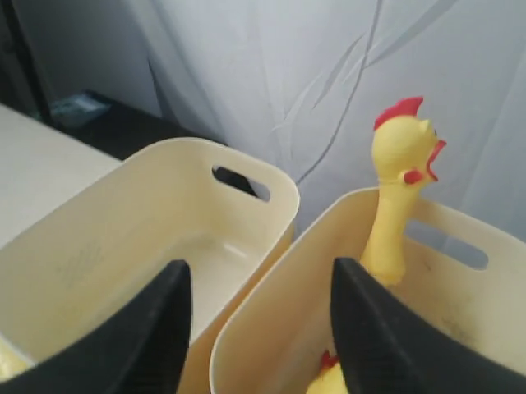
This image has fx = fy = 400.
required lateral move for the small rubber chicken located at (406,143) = Right
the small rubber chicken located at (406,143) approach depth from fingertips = 22 centimeters
